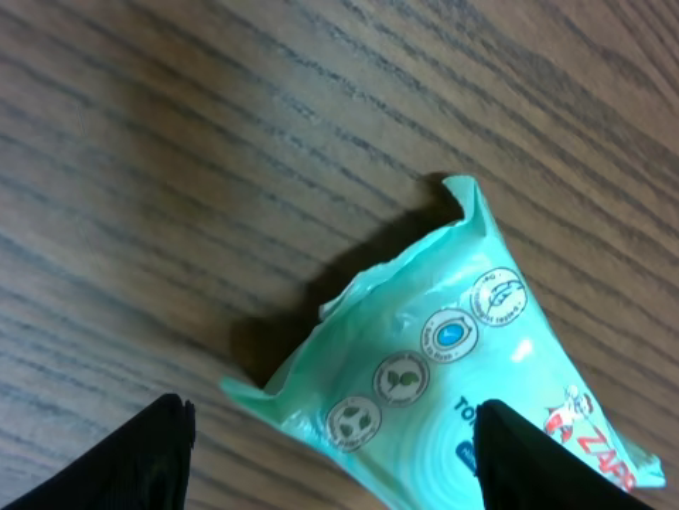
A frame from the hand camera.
Not the pixel distance, the real one: how far is the surface at column 146, row 105 from the surface at column 224, row 451? (in cm)
Answer:
That's roughly 9.1 cm.
Compare the depth of the surface at column 224, row 451 and the surface at column 146, row 105. Which is farther?
Answer:
The surface at column 224, row 451, it's more distant.
The surface at column 638, row 43 is it farther from camera than the surface at column 129, row 146?
Answer:
Yes
